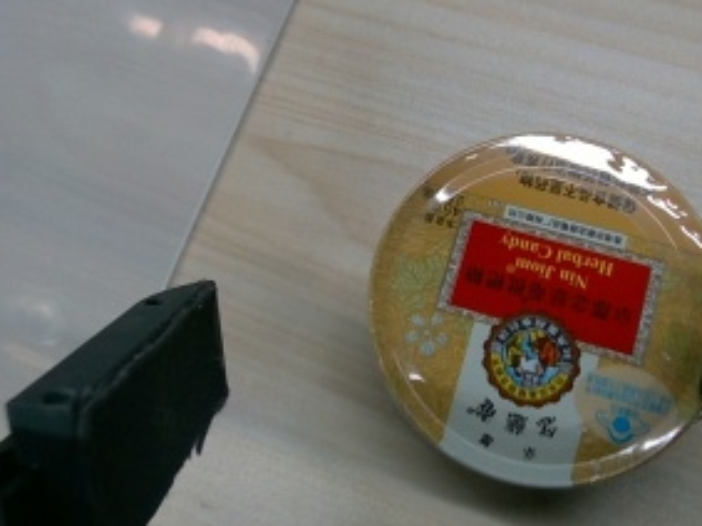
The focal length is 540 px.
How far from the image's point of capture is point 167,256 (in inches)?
5.68

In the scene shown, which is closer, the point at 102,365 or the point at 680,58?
the point at 102,365

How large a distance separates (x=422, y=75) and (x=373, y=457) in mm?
97

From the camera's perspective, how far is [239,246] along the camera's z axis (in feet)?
0.463

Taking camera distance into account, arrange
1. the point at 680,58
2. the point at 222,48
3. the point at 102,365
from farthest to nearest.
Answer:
the point at 222,48
the point at 680,58
the point at 102,365

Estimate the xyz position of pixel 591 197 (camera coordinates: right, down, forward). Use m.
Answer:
(0.048, -0.013, 0.104)

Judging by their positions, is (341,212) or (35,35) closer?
(341,212)

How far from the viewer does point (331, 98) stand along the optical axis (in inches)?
5.71

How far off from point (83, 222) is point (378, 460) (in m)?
0.098

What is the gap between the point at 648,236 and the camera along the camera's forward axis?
0.329 ft

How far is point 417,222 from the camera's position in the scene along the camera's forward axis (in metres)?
0.109

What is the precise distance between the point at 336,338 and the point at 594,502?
7.0 centimetres

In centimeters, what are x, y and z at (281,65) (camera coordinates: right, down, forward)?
(-1.8, -5.3, 14.9)

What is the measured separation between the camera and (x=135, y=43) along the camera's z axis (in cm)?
15.9

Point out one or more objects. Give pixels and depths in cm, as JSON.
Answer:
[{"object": "small round tin", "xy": [544, 308], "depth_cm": 10.2}]

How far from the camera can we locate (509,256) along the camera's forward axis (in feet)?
0.344

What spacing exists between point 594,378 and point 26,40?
0.175 m

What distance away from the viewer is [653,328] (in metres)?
0.097
